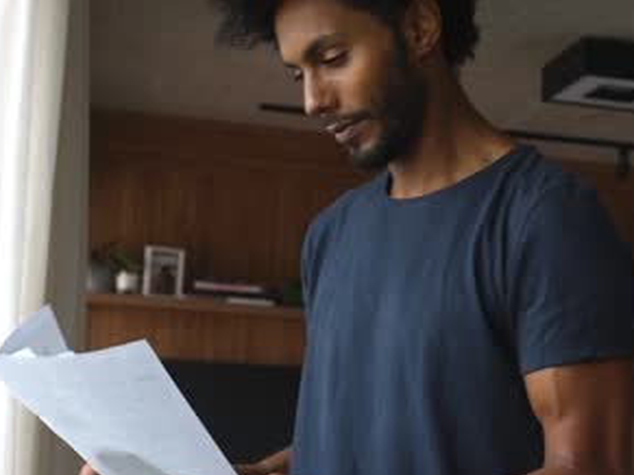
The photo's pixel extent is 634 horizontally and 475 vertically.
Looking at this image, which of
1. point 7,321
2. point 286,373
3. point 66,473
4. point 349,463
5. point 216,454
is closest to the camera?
point 216,454

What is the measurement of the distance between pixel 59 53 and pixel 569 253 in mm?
1326

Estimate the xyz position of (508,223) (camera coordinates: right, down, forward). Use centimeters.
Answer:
(17, -1, 124)

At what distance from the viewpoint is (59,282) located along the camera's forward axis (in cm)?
247

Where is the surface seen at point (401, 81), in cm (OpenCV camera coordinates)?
(8, -15, 137)

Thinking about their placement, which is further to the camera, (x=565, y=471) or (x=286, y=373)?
(x=286, y=373)

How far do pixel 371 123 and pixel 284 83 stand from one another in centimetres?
381

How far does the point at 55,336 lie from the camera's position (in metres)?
1.16

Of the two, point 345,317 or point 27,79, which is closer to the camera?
point 345,317

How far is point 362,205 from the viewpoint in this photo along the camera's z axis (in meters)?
1.45

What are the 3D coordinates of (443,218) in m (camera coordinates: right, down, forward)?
(0.12, -0.02, 1.31)

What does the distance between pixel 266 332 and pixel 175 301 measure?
0.48 metres

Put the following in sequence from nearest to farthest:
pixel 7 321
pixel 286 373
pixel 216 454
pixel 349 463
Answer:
pixel 216 454, pixel 349 463, pixel 7 321, pixel 286 373

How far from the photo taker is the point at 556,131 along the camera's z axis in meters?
5.51

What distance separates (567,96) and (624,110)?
312mm

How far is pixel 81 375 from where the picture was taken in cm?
104

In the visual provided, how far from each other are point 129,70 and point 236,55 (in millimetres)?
505

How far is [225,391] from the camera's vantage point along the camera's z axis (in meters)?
5.53

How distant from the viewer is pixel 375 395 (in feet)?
4.21

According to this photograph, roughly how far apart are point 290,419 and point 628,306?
4411mm

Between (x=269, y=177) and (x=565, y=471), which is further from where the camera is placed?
(x=269, y=177)

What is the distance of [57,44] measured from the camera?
2309 millimetres

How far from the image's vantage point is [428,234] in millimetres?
1311
